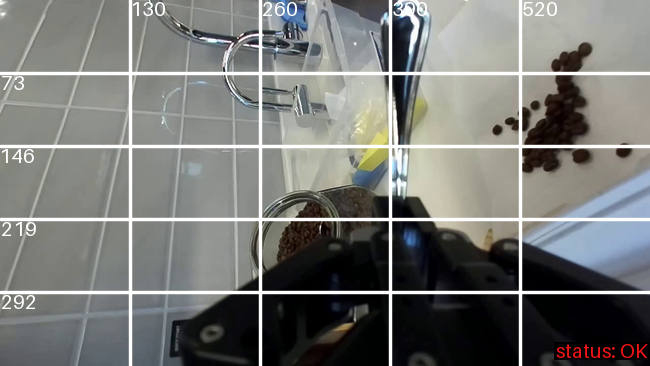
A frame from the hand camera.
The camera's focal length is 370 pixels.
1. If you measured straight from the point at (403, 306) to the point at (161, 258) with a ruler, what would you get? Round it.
64 centimeters
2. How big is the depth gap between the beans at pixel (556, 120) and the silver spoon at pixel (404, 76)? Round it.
13 centimeters
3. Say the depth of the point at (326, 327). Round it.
12 centimeters
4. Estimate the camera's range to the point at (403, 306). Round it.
9 centimeters
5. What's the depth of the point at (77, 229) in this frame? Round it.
64 centimeters
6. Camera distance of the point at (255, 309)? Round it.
9 centimeters
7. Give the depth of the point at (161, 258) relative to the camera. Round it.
64 centimeters
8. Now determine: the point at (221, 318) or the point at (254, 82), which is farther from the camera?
the point at (254, 82)
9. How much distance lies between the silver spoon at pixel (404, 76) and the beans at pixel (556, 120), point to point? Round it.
19 centimeters
